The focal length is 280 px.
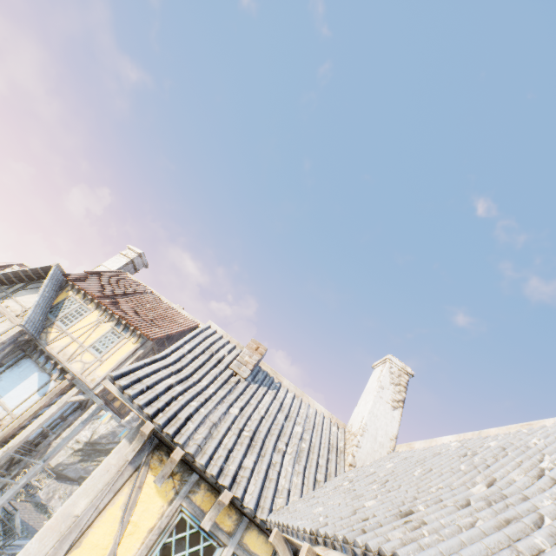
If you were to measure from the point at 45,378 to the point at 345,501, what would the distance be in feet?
47.1

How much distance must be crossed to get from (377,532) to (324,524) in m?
0.94

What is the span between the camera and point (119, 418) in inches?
553

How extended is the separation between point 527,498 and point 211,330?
727 centimetres

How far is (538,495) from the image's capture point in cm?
214

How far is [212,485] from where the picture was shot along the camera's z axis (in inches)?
186

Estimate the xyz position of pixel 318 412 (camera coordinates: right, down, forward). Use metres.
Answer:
(1.15, 3.81, 7.90)

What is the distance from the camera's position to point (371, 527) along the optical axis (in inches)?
98.1

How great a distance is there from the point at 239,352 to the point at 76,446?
142 ft

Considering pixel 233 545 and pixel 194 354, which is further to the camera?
pixel 194 354

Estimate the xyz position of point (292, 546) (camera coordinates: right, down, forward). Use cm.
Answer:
(21, 385, 398)

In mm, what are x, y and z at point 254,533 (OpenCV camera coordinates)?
(-377, 4185, 4547)

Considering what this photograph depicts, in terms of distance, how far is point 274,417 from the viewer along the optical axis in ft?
21.5

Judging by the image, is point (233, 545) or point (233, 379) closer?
point (233, 545)

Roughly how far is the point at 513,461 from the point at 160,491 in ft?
16.3

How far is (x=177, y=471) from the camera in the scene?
15.5 ft

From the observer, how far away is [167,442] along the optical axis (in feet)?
16.0

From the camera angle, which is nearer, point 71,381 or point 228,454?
point 228,454

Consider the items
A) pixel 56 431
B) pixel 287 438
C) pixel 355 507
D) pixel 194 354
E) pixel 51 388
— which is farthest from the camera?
pixel 56 431

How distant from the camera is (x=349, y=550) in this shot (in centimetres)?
236

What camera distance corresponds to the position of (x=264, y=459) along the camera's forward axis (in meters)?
5.35

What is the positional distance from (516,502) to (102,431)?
1928 inches

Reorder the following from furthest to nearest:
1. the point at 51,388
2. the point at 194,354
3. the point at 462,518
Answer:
the point at 51,388
the point at 194,354
the point at 462,518
